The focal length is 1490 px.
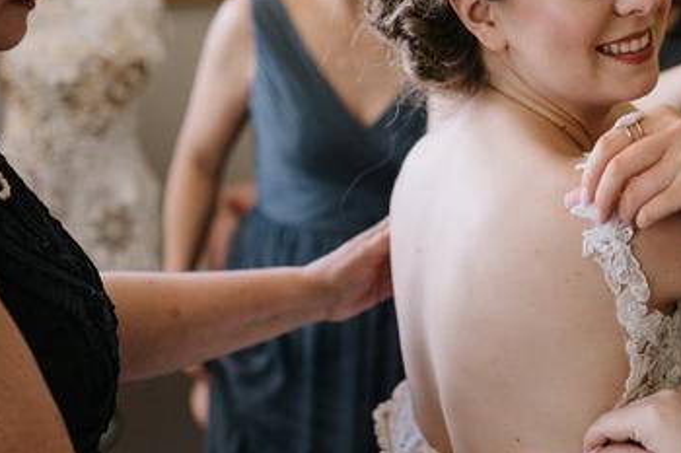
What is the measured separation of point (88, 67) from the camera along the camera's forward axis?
3112 millimetres

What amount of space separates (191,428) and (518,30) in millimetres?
2627

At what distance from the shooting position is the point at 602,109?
1.59 metres

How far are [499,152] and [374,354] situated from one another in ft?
4.00

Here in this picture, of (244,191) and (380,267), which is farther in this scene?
(244,191)

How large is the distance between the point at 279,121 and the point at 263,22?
199mm

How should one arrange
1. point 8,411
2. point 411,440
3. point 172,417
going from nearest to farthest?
1. point 8,411
2. point 411,440
3. point 172,417

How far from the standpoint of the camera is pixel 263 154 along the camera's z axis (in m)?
2.83

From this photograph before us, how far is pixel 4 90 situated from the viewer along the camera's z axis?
123 inches

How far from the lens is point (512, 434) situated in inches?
58.8

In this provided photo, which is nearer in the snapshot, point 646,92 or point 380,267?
point 646,92

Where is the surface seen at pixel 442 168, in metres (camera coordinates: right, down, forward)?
(0.11, -0.06, 1.57)

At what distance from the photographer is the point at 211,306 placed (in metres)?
1.74

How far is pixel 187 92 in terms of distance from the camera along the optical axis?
151 inches

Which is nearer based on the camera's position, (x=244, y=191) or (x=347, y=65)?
(x=347, y=65)

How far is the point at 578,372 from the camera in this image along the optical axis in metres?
1.44

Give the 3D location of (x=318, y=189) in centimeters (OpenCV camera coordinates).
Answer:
(-4, -7, 274)

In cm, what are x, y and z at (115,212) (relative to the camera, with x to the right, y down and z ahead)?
(-47, -3, 322)

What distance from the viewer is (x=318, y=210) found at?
274cm

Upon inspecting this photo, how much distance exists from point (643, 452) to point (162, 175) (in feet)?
8.25

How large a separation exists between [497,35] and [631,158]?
239 millimetres

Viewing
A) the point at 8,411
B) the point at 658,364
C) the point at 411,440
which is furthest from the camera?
the point at 411,440

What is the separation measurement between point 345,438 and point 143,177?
861 millimetres
